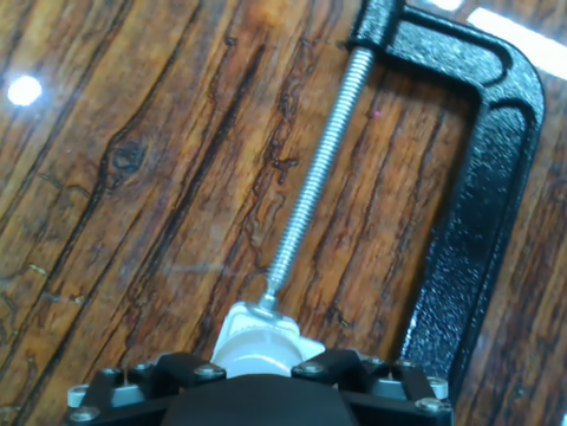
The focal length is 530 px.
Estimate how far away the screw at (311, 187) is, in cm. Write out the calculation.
Actual size ≈ 16.9 cm
Endpoints: (266, 305), (366, 49)
Apparent size = √((366 − 266)² + (305 − 49)²) = 275 px
Depth = focal length × actual size ÷ apparent size = 530 × 16.9 ÷ 275 = 32.6 cm
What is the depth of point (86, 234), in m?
0.35
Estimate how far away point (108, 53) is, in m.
0.35
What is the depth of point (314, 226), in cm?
34.7
